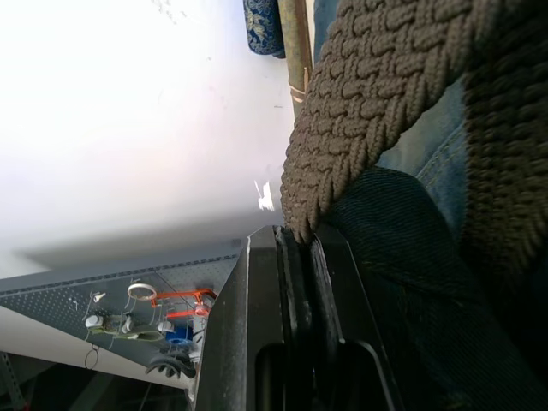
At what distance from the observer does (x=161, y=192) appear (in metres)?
0.950

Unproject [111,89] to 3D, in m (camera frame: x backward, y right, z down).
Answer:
(-0.695, -0.341, -0.237)

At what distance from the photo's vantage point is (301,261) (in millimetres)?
76

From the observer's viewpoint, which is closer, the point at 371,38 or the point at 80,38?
the point at 371,38

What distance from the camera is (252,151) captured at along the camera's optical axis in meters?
0.874

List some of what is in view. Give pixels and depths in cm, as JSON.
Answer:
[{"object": "woven strap", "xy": [368, 110], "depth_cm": 7.0}]

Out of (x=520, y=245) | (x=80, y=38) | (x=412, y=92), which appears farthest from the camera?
(x=80, y=38)

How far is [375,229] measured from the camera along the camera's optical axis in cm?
10.8

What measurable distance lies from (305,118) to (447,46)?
3.3 centimetres

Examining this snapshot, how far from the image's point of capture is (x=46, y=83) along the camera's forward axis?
2.190 feet

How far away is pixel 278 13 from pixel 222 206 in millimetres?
600

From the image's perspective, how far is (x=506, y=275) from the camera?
123 mm

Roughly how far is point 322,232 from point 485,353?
62 mm

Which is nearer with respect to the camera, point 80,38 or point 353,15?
point 353,15

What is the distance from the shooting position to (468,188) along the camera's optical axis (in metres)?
0.130

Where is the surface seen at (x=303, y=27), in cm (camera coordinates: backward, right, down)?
(-50.7, 4.3, -26.6)

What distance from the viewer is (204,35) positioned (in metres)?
0.625

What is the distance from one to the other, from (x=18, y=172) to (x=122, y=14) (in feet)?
1.762
